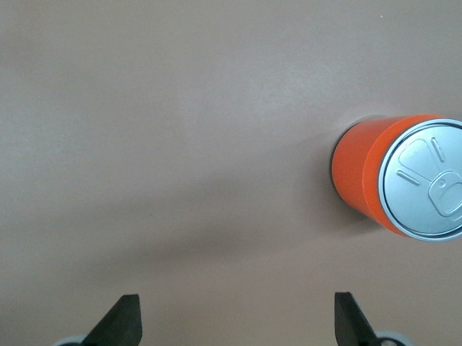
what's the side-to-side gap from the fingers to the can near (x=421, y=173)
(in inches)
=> 9.0 right
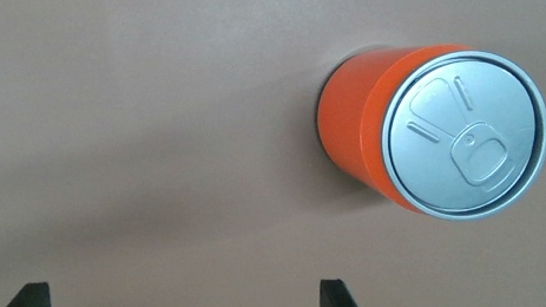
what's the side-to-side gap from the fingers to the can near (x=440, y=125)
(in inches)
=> 9.0 right
